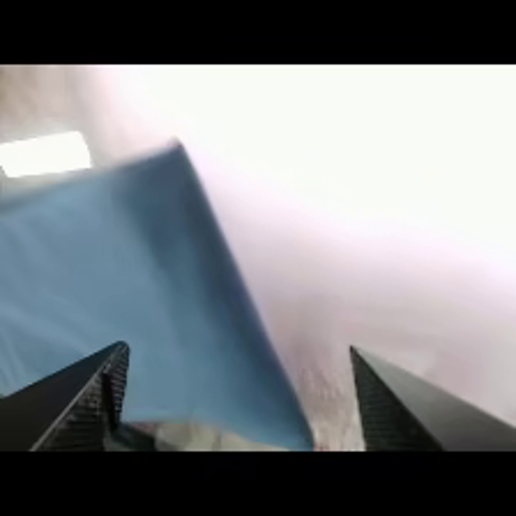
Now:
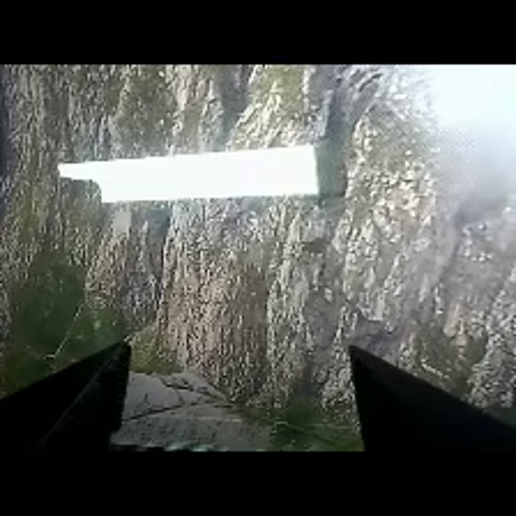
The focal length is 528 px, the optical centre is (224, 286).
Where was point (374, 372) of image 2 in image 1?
on the gripper
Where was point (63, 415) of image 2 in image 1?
on the gripper
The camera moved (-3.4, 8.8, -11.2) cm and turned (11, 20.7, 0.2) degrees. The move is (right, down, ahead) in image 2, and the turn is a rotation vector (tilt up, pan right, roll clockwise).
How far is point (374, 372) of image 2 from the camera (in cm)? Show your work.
Match in image 1: it moves with the camera, so can't triangulate
Estimated depth ≈ 14.3 cm
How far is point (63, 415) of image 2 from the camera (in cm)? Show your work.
Match in image 1: it moves with the camera, so can't triangulate
Estimated depth ≈ 11.9 cm
